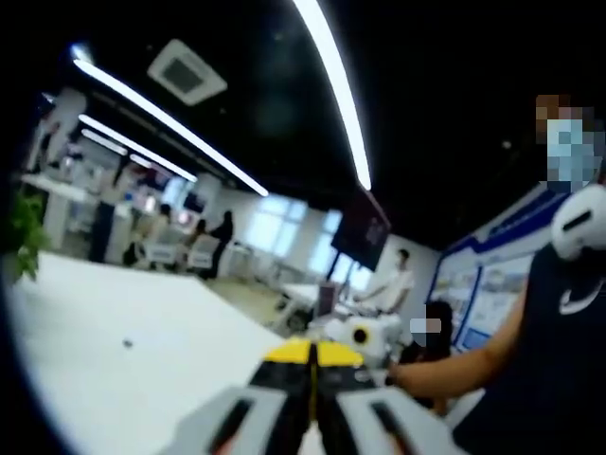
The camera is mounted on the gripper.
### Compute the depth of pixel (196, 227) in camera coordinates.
Approx. 2.721 metres

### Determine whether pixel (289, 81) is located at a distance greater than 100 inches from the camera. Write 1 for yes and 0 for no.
0

